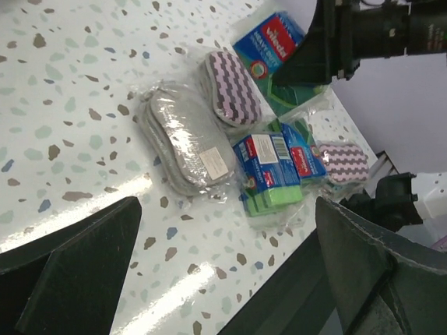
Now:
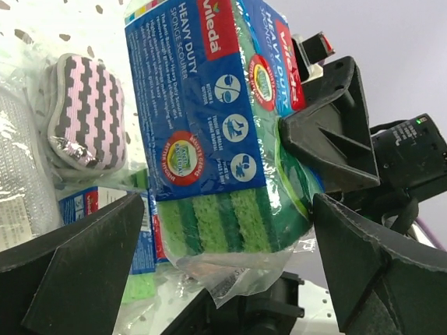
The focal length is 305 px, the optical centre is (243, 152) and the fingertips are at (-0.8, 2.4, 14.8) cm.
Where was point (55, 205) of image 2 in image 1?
[232, 150]
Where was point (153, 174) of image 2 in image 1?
[282, 121]
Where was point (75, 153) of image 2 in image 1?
[232, 117]
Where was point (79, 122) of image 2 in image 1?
[229, 96]
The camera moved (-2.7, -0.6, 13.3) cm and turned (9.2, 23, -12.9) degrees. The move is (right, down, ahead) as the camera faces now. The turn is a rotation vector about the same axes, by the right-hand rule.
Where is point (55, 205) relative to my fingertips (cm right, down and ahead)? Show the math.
In image 1: (232, 150)
Lens distortion: too large to triangulate
Depth by eye ≈ 26.8 cm
Right of the camera ≈ -16.7 cm
Down from the camera ≈ 4.7 cm
Offset = (right, down, depth) - fingertips = (-16.7, 4.7, 26.8) - (-0.8, 2.4, 14.8) = (-15.9, 2.3, 12.0) cm
Between the fingers? no
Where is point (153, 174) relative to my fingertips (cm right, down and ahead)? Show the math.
In image 1: (282, 121)
Lens distortion: small
Corrected for the turn = (282, 121) rotated by (-9.2, -23, 12.9) degrees = (159, 166)
Disparity in y = 166 - 174 = -8 px, too small to triangulate
Depth by eye ≈ 14.6 cm
Right of the camera = (x - centre x) * depth / focal length = (153 - 243) * 14.6 / 305 = -4.3 cm
Down from the camera = (y - centre y) * depth / focal length = (174 - 152) * 14.6 / 305 = 1.1 cm
Offset = (right, down, depth) - fingertips = (-4.3, 1.1, 14.6) - (-0.8, 2.4, 14.8) = (-3.5, -1.3, -0.2) cm
Between the fingers? maybe
